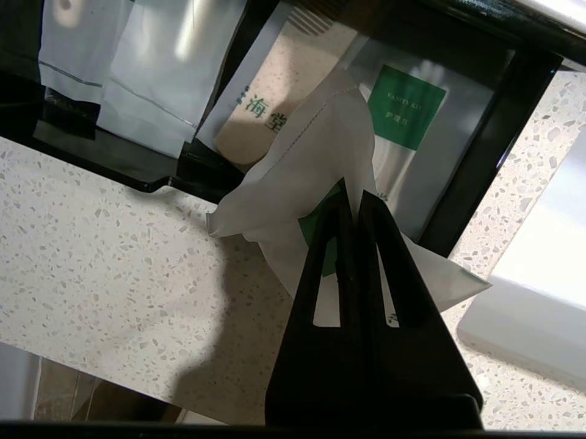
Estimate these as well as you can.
### Depth reading at the small flat white sachet @ x=306, y=165 in m?
0.132 m

### Which lies at the greater depth: point x=226, y=222 or point x=41, y=392?
Point x=41, y=392

### Where along the depth axis is point x=164, y=128, counting from the camera in m?
0.190 m

### the depth at point x=36, y=280 in m?
0.263 m

### What distance is point x=267, y=367 from the camera at in m?
0.263 m

### how far apart the small flat white sachet @ x=306, y=165 and point x=36, y=280
In m, please.
0.220 m

### How far does the camera sit from point x=198, y=31 in m?
0.171 m

### Say the depth of point x=235, y=38. In m, please.
0.176 m

